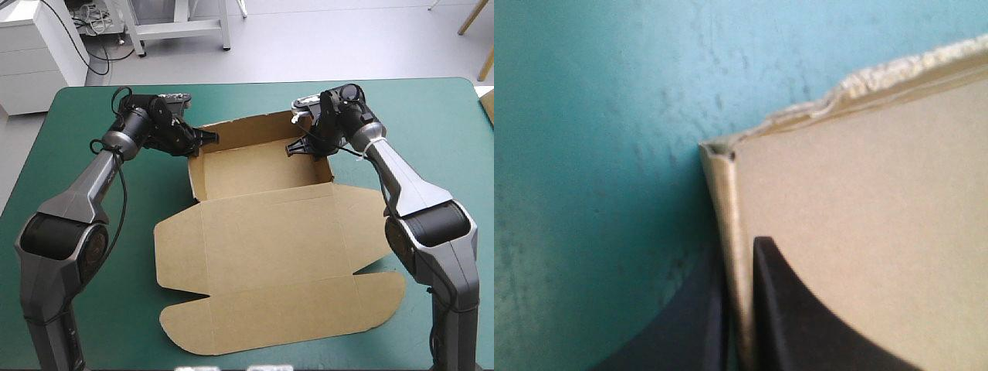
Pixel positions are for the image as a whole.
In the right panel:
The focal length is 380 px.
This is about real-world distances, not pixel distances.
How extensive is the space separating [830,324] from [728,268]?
0.03m

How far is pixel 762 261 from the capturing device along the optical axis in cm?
9.9

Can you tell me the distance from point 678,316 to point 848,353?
3.3 cm

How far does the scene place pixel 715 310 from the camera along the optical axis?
0.258 feet

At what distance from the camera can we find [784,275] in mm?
92

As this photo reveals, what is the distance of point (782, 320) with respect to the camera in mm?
73

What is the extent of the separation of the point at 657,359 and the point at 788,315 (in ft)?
0.09

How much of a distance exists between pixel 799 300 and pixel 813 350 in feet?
0.06

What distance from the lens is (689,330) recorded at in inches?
2.79

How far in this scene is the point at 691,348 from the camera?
0.211 feet

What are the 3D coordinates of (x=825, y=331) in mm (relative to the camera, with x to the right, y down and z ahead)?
(16, 30, 69)

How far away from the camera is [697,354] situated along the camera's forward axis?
6.2 centimetres

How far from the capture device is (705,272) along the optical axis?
0.10 meters

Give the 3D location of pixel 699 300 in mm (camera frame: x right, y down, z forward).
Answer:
(-8, 29, 82)
